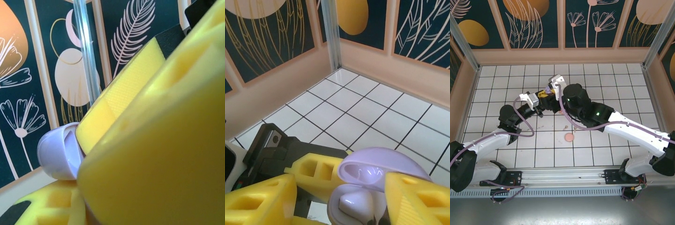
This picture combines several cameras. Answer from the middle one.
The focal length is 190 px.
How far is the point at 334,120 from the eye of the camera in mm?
595

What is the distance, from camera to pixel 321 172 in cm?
11.1

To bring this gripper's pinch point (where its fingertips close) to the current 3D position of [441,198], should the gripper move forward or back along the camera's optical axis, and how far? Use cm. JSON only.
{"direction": "back", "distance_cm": 2.4}

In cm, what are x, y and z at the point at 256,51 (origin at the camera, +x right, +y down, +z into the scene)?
(-26.0, -19.6, 59.0)

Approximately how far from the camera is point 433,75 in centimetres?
57.8

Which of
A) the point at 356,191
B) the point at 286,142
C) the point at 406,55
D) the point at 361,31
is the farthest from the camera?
the point at 361,31

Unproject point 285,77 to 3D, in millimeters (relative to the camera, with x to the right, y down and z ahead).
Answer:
(-199, -135, 706)

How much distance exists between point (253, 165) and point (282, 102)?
59.2cm

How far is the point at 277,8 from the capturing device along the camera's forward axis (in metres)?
0.58

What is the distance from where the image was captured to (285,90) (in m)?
0.73

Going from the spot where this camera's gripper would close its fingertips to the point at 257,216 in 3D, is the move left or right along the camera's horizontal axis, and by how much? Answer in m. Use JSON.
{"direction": "left", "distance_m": 0.026}

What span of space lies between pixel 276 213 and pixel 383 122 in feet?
1.73

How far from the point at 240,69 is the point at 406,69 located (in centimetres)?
54.5

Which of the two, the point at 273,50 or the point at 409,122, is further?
the point at 273,50

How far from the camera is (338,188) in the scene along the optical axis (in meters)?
0.10

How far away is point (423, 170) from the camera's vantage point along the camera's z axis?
86 mm

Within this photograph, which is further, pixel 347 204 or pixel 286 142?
pixel 286 142

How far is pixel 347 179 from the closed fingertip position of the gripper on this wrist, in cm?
0.8

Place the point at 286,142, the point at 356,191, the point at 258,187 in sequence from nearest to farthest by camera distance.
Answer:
1. the point at 258,187
2. the point at 356,191
3. the point at 286,142

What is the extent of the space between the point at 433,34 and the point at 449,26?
4.3cm

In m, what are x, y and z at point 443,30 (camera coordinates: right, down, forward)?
(0.281, -0.218, 0.489)

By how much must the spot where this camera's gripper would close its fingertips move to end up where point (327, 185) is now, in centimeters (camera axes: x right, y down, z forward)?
(-0.8, 0.7, 1.3)

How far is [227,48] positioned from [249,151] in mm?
517

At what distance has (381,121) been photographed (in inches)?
22.38

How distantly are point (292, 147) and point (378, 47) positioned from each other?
628 millimetres

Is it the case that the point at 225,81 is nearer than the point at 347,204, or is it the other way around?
the point at 347,204

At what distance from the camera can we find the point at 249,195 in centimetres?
7.0
